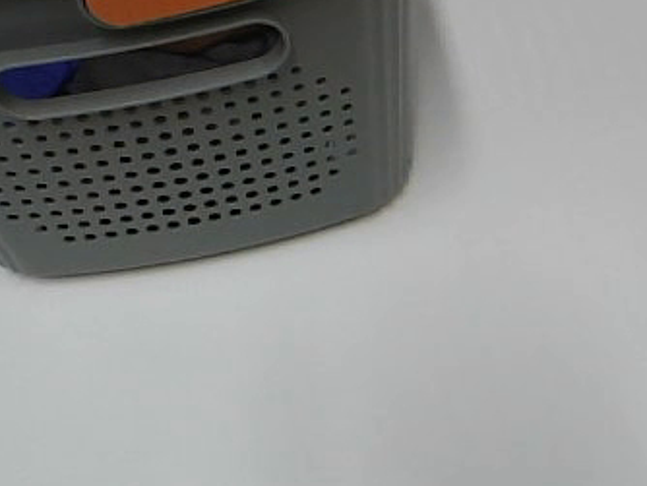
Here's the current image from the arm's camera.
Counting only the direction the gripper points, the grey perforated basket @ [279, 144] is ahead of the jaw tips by 32 cm.
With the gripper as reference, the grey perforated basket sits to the left.
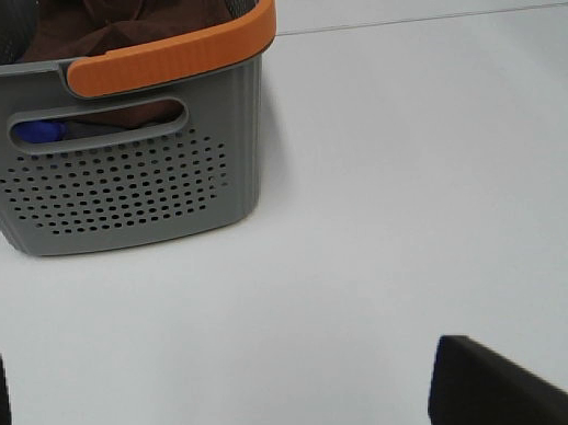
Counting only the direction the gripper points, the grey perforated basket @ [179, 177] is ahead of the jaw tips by 31 cm.
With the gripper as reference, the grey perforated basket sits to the left.
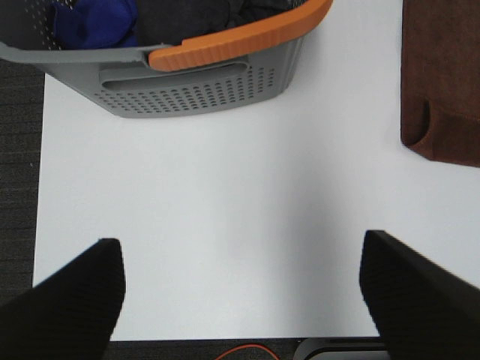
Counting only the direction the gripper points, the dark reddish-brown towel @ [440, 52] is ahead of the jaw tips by 35 cm.
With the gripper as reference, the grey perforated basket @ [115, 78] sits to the left.
